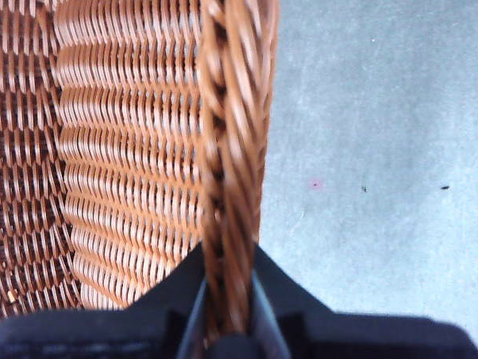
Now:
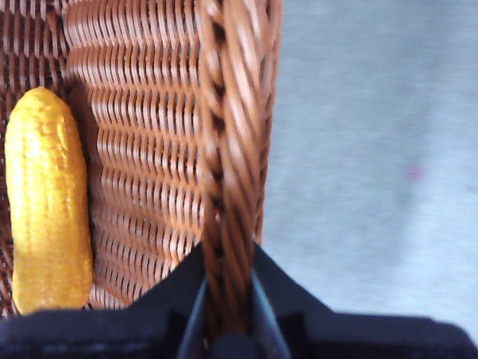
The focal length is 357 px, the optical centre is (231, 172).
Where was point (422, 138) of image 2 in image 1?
[313, 153]
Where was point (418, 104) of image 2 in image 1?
[305, 124]
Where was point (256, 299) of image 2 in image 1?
on the gripper
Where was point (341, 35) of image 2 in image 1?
hidden
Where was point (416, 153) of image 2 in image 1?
[312, 167]
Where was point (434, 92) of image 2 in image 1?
[315, 112]
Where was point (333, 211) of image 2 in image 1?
hidden
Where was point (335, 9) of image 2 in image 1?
hidden
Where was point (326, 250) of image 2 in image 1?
hidden
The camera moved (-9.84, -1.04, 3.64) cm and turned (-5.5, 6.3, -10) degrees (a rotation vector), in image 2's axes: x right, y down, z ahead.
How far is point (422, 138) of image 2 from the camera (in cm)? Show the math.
Same point in image 1: (313, 153)
Lens distortion: small
Without the rotation = (313, 153) rotated by (5.5, -6.3, 10) degrees = (278, 130)
Disparity in x = 278 − 422 = -144 px
Pixels from centre = 278 − 231 = 47 px
Depth = (focal length × move right − pixels from centre × move ahead) / disparity = (357 × (-9.84) − 47 × 3.64) / (-144) = (-3512.88 − 171.08) / (-144) = -3683.96 / (-144) = 25.6 cm
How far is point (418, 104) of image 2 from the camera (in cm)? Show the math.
Same point in image 1: (305, 124)
Lens distortion: small
Without the rotation = (305, 124) rotated by (5.5, -6.3, 10) degrees = (276, 100)
Disparity in x = 276 − 418 = -142 px
Pixels from centre = 276 − 231 = 45 px
Depth = (focal length × move right − pixels from centre × move ahead) / disparity = (357 × (-9.84) − 45 × 3.64) / (-142) = (-3512.88 − 163.8) / (-142) = -3676.68 / (-142) = 25.9 cm
